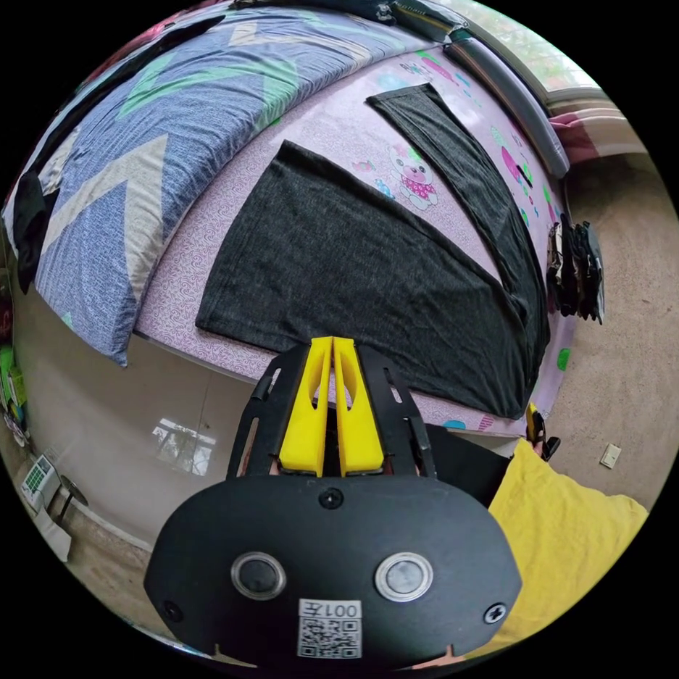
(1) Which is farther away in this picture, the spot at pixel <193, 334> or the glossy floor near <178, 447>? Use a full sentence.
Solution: Of the pair the spot at pixel <193, 334> and the glossy floor near <178, 447>, the one farther out is the glossy floor near <178, 447>.
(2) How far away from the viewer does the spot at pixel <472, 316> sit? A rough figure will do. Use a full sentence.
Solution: The camera sees the spot at pixel <472, 316> at a depth of 14 inches.
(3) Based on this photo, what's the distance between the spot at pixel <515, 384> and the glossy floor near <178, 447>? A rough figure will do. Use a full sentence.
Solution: The spot at pixel <515, 384> and the glossy floor near <178, 447> are 58 inches apart.
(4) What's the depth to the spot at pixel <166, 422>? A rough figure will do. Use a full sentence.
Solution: As far as I can tell, the spot at pixel <166, 422> is 28 inches from the camera.
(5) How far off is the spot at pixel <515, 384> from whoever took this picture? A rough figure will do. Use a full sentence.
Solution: In this image, the depth of the spot at pixel <515, 384> is roughly 19 inches.
